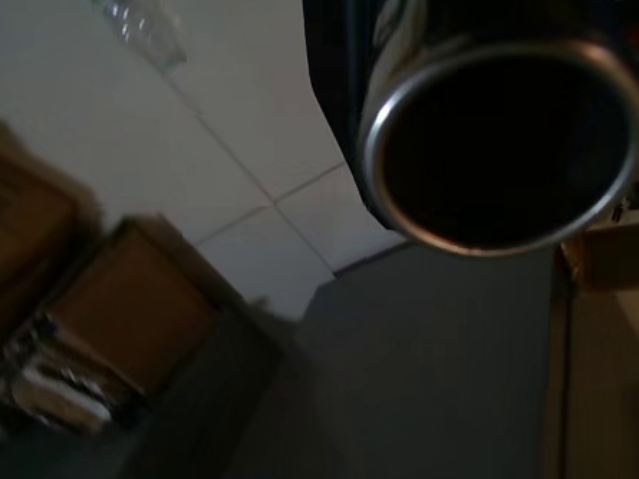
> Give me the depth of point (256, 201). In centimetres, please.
Approx. 113.6 cm
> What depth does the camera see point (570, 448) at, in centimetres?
Approx. 60.1 cm
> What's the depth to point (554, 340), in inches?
Approx. 26.4 in
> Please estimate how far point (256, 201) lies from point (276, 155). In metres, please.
Approx. 0.125 m
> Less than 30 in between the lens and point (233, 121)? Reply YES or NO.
NO
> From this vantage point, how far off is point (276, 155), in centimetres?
Approx. 104.9 cm
